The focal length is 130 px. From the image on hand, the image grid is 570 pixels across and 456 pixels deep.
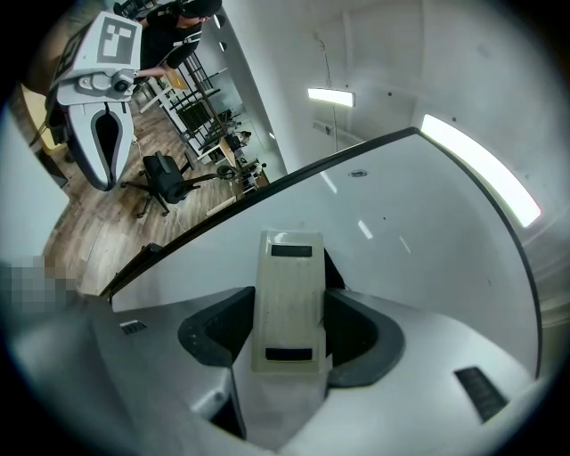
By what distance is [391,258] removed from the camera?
0.372ft

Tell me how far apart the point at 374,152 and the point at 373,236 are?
0.15 m

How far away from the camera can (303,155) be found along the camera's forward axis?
15.395 ft

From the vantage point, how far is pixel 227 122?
158.39 inches

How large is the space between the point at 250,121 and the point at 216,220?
5568 mm

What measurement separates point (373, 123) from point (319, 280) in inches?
128.07

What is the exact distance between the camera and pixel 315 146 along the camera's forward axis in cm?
441.7

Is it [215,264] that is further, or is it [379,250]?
[215,264]

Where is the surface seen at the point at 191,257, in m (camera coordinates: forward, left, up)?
(0.171, 0.139, -0.052)

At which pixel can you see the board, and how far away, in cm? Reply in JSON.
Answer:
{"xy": [401, 232], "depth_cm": 12.1}

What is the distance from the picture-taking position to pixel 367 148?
186 millimetres

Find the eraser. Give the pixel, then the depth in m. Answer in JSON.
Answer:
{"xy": [287, 295], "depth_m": 0.089}

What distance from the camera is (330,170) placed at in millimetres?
182

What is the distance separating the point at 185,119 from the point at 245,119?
2287 mm

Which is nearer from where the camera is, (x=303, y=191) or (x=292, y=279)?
(x=292, y=279)

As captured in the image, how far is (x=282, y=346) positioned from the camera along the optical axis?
8.0 centimetres

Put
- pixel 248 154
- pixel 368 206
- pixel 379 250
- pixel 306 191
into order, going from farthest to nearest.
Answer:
pixel 248 154 → pixel 306 191 → pixel 368 206 → pixel 379 250

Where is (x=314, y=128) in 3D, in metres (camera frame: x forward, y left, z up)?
(3.896, -0.965, 3.124)

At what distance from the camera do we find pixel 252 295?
3.41 inches
